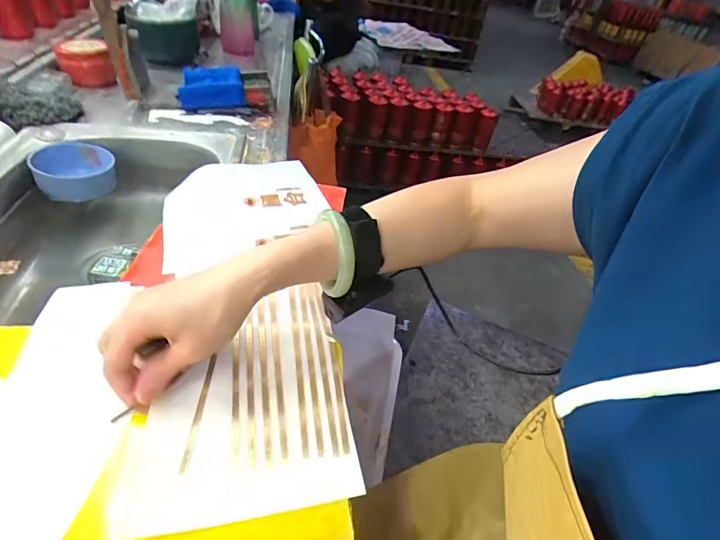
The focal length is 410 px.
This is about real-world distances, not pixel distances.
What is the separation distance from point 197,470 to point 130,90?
2.432 ft

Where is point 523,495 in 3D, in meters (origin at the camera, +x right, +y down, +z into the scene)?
(0.079, 0.110, 0.198)

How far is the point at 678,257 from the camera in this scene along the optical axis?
20.0 cm

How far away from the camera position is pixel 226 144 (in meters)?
0.712

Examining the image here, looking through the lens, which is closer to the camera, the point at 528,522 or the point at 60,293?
the point at 528,522

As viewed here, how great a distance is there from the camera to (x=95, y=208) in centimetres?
65.9

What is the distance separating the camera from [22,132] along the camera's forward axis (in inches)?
25.31

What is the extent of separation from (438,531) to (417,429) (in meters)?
0.654

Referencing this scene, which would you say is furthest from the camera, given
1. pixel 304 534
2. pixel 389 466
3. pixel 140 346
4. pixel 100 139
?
pixel 389 466

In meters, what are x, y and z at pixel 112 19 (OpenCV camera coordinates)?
(-0.418, -0.423, 0.689)

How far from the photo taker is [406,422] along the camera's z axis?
1.010 meters

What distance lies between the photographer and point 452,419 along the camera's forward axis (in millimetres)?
1042

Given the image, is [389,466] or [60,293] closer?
[60,293]

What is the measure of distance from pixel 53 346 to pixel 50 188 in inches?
14.93

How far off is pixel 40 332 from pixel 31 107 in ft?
1.671

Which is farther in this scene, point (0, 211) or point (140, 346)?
point (0, 211)

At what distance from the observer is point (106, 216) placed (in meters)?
0.671

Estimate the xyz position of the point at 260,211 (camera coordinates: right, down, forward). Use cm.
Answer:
(-13.6, -8.1, 56.3)

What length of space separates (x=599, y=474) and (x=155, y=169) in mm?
774

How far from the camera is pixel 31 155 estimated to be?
64.1cm

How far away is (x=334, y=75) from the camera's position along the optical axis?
2.047 metres

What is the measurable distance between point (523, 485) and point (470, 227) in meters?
0.218

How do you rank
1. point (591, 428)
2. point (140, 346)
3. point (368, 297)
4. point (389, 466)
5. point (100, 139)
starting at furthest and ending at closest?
point (389, 466), point (100, 139), point (368, 297), point (140, 346), point (591, 428)
